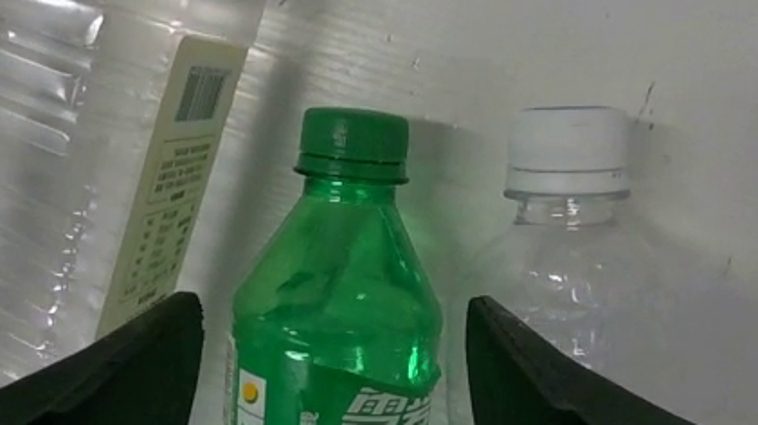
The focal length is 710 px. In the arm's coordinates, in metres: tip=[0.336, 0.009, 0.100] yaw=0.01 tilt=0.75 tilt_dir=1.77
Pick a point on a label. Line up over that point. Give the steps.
Label: pixel (173, 186)
Going straight down, the gripper lands at: (363, 272)
Offset right in the image ≈ -0.055 m
Offset up in the image ≈ 0.022 m
Image right, in the arm's axes = (cos(yaw), sin(yaw)) = (cos(0.01), sin(0.01)) = (1.000, 0.010)
Image up, in the arm's axes = (-sin(yaw), cos(yaw)) = (-0.010, 1.000)
Move = offset right × image right + offset up × image up = -0.055 × (1.000, 0.010) + 0.022 × (-0.010, 1.000) = (-0.055, 0.021) m
Target = tip + move = (0.336, 0.009) + (-0.055, 0.021) = (0.281, 0.030) m
Distance to move = √((-0.055)² + 0.021²) = 0.059 m
Lined up to begin with (within 0.02 m)? 0.059 ≥ 0.02, so no
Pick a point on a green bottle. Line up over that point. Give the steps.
Green bottle: pixel (333, 424)
Going straight down, the gripper lands at: (363, 272)
Offset right in the image ≈ -0.006 m
Offset up in the image ≈ -0.038 m
Image right, in the arm's axes = (cos(yaw), sin(yaw)) = (cos(0.01), sin(0.01)) = (1.000, 0.010)
Image up, in the arm's axes = (-sin(yaw), cos(yaw)) = (-0.010, 1.000)
Move = offset right × image right + offset up × image up = -0.006 × (1.000, 0.010) + (-0.038) × (-0.010, 1.000) = (-0.006, -0.038) m
Target = tip + move = (0.336, 0.009) + (-0.006, -0.038) = (0.330, -0.029) m
Distance to move = √((-0.006)² + (-0.038)²) = 0.038 m
Lined up to begin with (within 0.02 m)? 0.038 ≥ 0.02, so no
